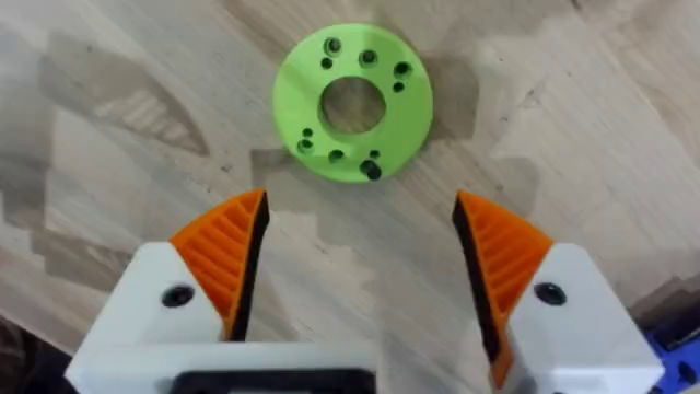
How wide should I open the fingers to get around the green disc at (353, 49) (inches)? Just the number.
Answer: 3.4
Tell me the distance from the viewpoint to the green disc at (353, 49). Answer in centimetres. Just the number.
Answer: 20.6
